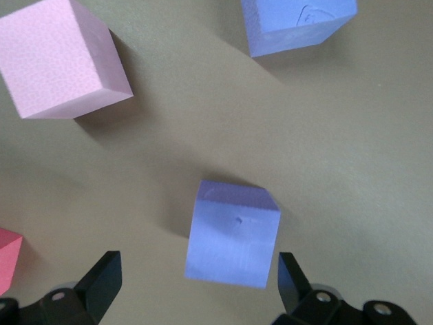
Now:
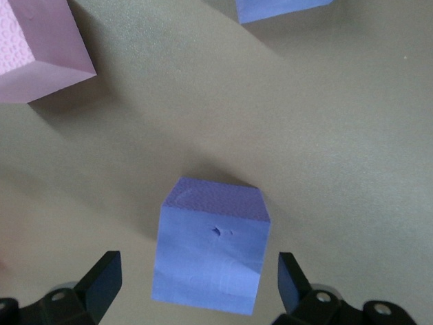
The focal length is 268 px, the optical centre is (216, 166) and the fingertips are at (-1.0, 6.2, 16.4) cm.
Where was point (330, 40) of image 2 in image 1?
[322, 71]
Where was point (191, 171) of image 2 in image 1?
[209, 175]
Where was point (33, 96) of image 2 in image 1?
[81, 113]
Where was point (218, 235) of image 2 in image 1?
[240, 223]
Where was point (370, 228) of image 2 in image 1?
[357, 222]
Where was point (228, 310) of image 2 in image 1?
[246, 285]
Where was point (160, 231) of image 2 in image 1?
[193, 220]
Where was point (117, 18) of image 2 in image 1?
[152, 51]
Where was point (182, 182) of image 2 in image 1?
[204, 183]
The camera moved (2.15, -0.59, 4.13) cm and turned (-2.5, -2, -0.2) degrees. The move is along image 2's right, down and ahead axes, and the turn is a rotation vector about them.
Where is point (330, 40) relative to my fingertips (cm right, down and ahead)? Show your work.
Match in image 1: (322, 71)
Lens distortion: small, but the point shifts too little to triangulate reliably
Depth: about 17.6 cm
Right of the camera: about 7.6 cm
Down from the camera: about -8.4 cm
From the fingertips = (right, down, depth) - fingertips = (7.6, -8.4, 17.6) - (-1.0, 6.2, 16.4) = (8.6, -14.6, 1.2) cm
Between the fingers? no
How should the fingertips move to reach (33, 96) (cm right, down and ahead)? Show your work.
Match in image 1: (81, 113)
Lens distortion: small
Corrected for the turn = (81, 113) rotated by (2.5, 2, 0.2) degrees = (92, 101)
Parallax in x = 92 - 33 = 59 px
Pixels from centre = 92 - 216 = -124 px
Depth = (focal length * move right - pixels from centre * move ahead) / parallax = (268 * 2.15 - (-124) * 4.13) / 59 = (576.2 - (-512.12)) / 59 = 1088.32 / 59 = 18.4 cm
Right of the camera: about -12.7 cm
Down from the camera: about -4.9 cm
From the fingertips = (right, down, depth) - fingertips = (-12.7, -4.9, 18.4) - (-1.0, 6.2, 16.4) = (-11.7, -11.1, 2.0) cm
Between the fingers? no
